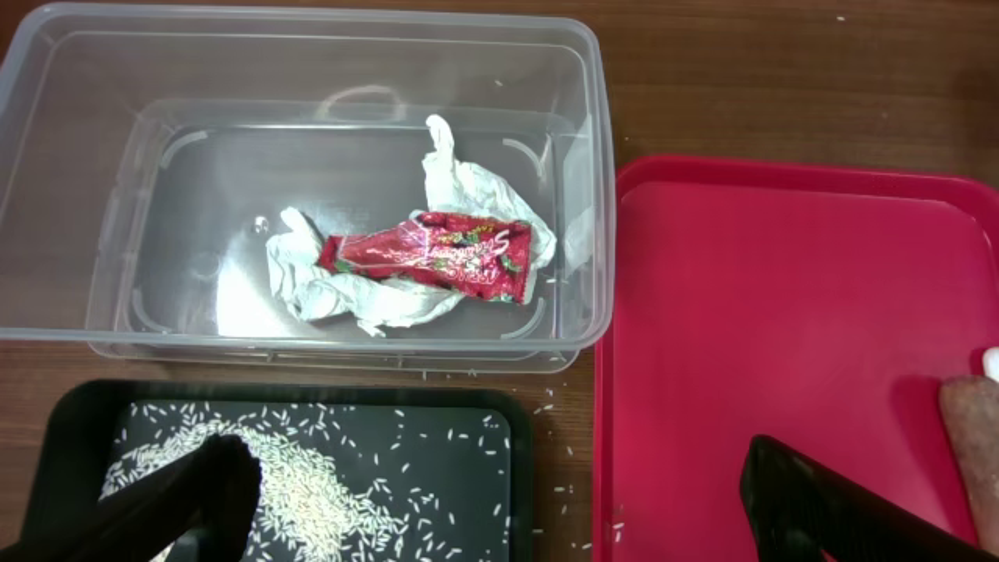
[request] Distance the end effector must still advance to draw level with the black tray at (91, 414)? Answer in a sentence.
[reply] That'd be 16.4 cm.
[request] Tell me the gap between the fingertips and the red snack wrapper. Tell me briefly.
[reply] About 23.3 cm straight-line.
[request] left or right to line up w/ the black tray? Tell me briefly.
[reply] Left, no doubt.
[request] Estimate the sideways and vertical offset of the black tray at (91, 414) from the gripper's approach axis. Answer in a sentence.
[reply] Go 24.4 cm left and 13.0 cm down.
